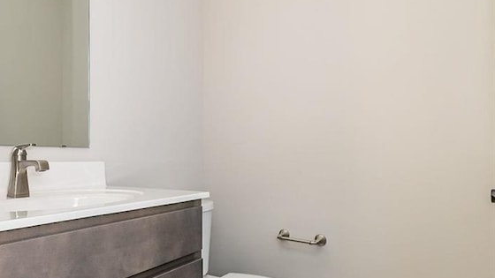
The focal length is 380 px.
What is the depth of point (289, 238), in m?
1.827
